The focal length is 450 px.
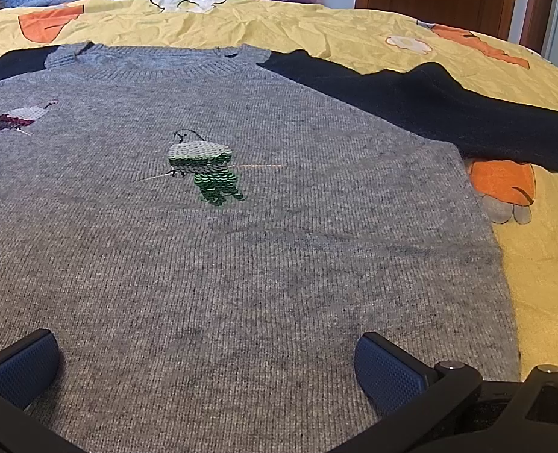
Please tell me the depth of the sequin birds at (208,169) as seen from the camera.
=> about 223 mm
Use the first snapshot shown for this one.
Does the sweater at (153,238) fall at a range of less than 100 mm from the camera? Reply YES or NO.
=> NO
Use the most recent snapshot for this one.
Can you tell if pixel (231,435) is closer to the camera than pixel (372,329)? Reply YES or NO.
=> YES
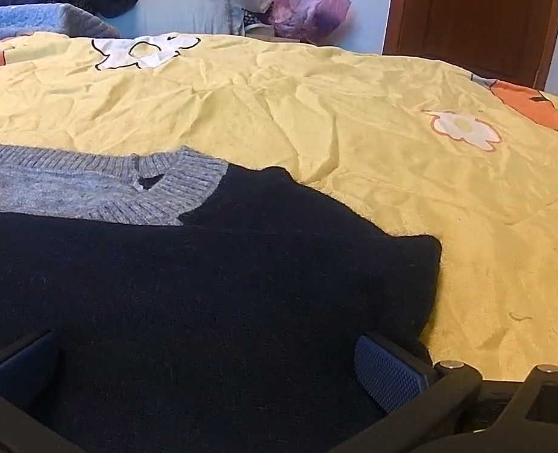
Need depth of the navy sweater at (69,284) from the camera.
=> about 135 mm
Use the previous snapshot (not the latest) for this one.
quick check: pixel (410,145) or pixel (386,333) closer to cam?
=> pixel (386,333)
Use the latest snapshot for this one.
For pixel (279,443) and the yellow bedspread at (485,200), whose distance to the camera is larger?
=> the yellow bedspread at (485,200)
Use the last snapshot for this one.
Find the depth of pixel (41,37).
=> about 412 mm
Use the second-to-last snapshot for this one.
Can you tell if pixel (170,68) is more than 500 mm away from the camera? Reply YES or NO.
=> NO
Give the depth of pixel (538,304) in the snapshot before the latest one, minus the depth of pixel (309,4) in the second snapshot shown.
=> -1402 mm
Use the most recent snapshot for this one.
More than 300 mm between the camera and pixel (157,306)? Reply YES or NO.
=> NO
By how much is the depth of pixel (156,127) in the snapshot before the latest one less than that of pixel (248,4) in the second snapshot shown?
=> 1280 mm
